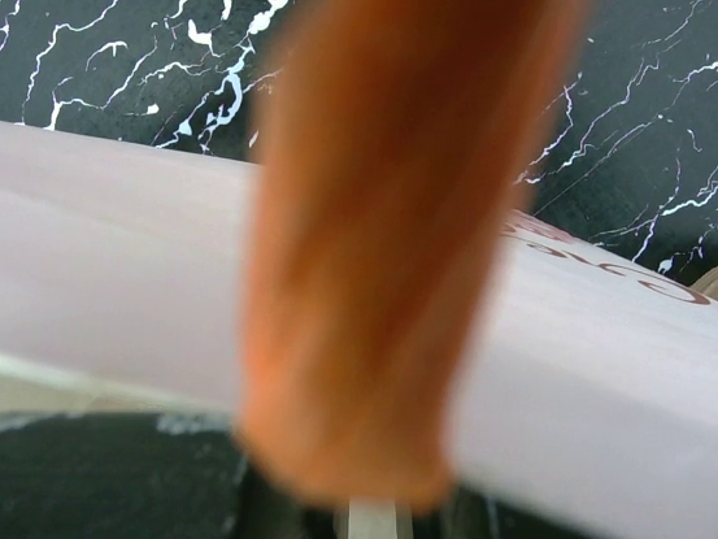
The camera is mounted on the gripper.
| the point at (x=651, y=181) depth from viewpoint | 0.266 meters |
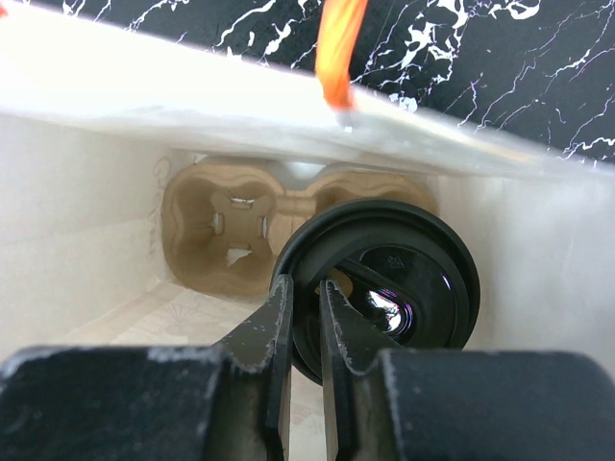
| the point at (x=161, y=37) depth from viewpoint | 0.326 meters |
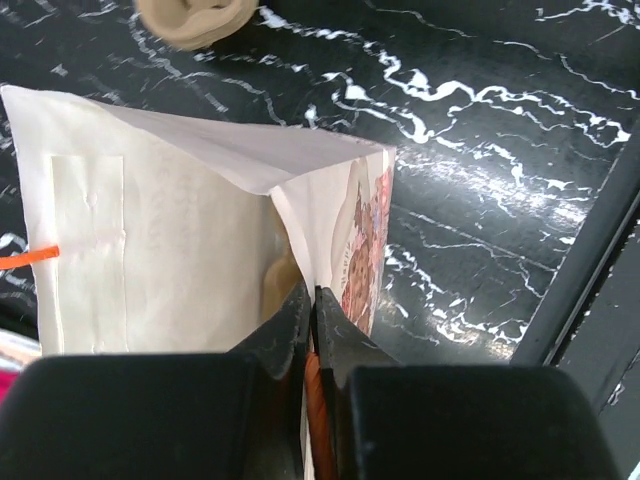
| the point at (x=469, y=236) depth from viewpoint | 0.394 meters |
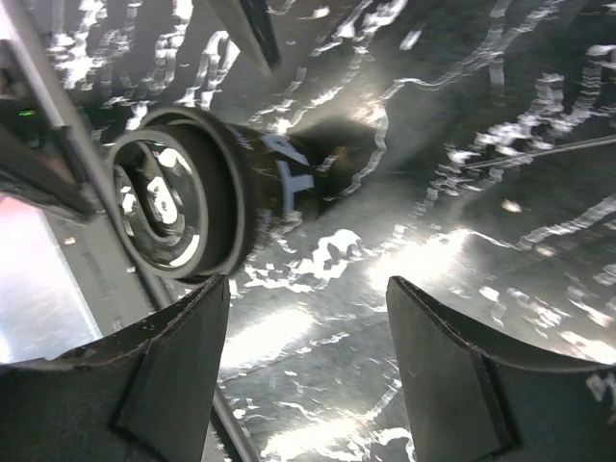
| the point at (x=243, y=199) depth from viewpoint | 0.160 meters |
